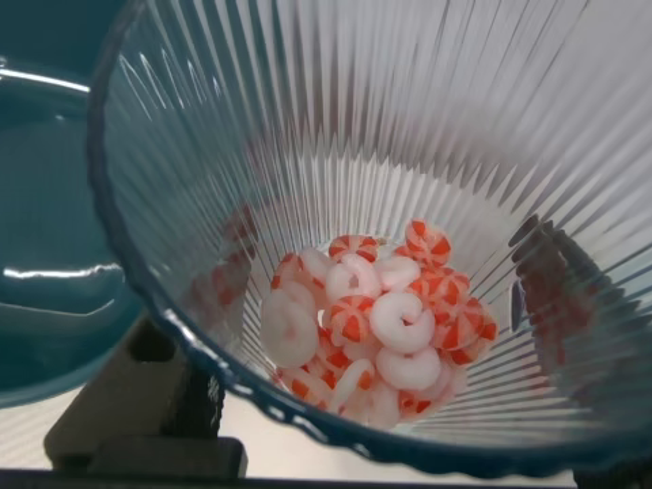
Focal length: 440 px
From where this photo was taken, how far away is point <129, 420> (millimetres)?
70
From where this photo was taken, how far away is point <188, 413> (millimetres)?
76
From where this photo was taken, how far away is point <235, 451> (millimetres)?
65
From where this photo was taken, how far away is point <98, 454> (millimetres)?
64
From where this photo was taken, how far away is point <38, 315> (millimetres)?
223
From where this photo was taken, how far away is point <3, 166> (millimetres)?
250
